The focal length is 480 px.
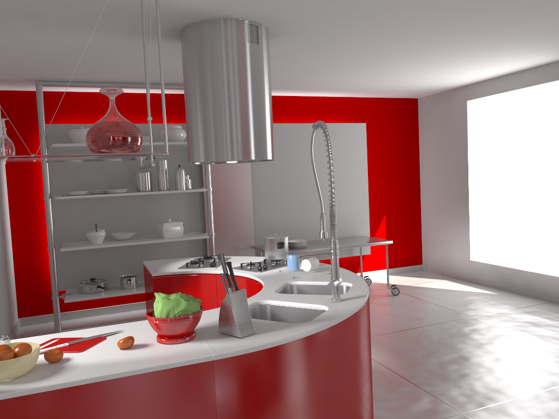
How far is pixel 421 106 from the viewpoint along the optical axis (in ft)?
23.5

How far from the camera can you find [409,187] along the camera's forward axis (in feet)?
23.8

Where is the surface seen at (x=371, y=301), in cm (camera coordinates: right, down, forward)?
(109, 109, 572)

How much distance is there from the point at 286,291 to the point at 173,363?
129cm

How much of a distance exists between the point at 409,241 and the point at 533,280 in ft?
6.61

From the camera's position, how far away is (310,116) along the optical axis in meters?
6.60

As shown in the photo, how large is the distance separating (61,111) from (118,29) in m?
2.48

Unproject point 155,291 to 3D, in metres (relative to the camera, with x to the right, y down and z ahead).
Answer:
(-0.88, 0.59, 3.45)

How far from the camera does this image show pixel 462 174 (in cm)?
649

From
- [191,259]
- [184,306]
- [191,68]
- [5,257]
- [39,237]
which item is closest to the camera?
[184,306]

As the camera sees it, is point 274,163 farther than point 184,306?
Yes

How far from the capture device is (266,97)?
3.46 m

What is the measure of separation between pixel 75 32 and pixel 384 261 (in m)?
5.18

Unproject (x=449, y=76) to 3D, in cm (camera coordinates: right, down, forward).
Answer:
(199, -155, 566)

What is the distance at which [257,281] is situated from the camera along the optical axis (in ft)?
10.3

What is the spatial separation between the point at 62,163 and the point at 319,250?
298 centimetres

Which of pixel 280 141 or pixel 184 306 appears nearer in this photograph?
pixel 184 306

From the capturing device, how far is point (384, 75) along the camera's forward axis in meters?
5.38

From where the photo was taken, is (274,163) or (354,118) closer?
(274,163)

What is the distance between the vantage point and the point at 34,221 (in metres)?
5.41

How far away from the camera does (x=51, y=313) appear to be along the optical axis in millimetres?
5512

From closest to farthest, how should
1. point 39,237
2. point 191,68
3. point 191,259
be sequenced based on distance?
point 191,68 → point 191,259 → point 39,237

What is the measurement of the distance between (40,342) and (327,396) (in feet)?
4.03
